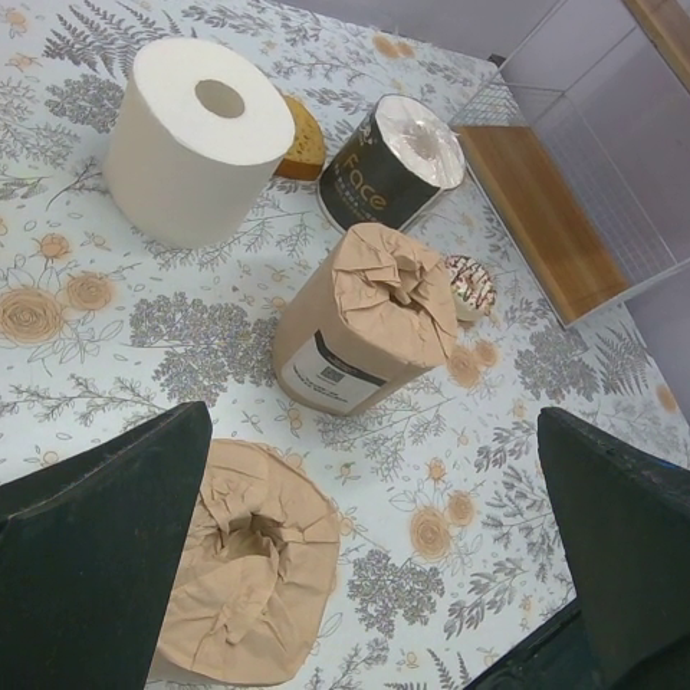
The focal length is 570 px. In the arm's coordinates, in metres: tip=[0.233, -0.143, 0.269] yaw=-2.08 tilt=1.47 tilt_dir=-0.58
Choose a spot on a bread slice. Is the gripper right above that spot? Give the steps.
Bread slice: at (304, 161)
Going straight down, the gripper lands at: (202, 529)
Gap right in the image ≈ 0.056 m
Gap up in the image ≈ 0.358 m
Image right, in the arm's axes = (cos(yaw), sin(yaw)) = (cos(-2.08), sin(-2.08)) = (-0.487, -0.873)
Image up, in the arm's axes = (-sin(yaw), cos(yaw)) = (0.873, -0.487)
Move = gap right · image right + gap up · image up = 0.056 · (-0.487, -0.873) + 0.358 · (0.873, -0.487) = (0.285, -0.223) m
Target = tip + move = (0.233, -0.143) + (0.285, -0.223) = (0.518, -0.366) m
Length of the move = √(0.285² + (-0.223)²) = 0.362 m
Lined up (within 0.02 m)? 0.362 ≥ 0.02, so no
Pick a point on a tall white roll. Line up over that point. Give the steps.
Tall white roll: at (204, 130)
Going straight down, the gripper lands at: (202, 529)
Gap right in the image ≈ -0.043 m
Gap up in the image ≈ 0.247 m
Image right, in the arm's axes = (cos(yaw), sin(yaw)) = (cos(-2.08), sin(-2.08)) = (-0.487, -0.873)
Image up, in the arm's axes = (-sin(yaw), cos(yaw)) = (0.873, -0.487)
Move = gap right · image right + gap up · image up = -0.043 · (-0.487, -0.873) + 0.247 · (0.873, -0.487) = (0.237, -0.083) m
Target = tip + move = (0.233, -0.143) + (0.237, -0.083) = (0.470, -0.226) m
Length of the move = √(0.237² + (-0.083)²) = 0.251 m
Already lined up (within 0.02 m)? 0.251 ≥ 0.02, so no
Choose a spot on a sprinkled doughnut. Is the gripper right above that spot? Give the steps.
Sprinkled doughnut: at (472, 283)
Going straight down, the gripper lands at: (202, 529)
Gap right in the image ≈ 0.249 m
Gap up in the image ≈ 0.299 m
Image right, in the arm's axes = (cos(yaw), sin(yaw)) = (cos(-2.08), sin(-2.08)) = (-0.487, -0.873)
Image up, in the arm's axes = (-sin(yaw), cos(yaw)) = (0.873, -0.487)
Move = gap right · image right + gap up · image up = 0.249 · (-0.487, -0.873) + 0.299 · (0.873, -0.487) = (0.140, -0.363) m
Target = tip + move = (0.233, -0.143) + (0.140, -0.363) = (0.373, -0.506) m
Length of the move = √(0.140² + (-0.363)²) = 0.389 m
Lined up (within 0.02 m)? 0.389 ≥ 0.02, so no
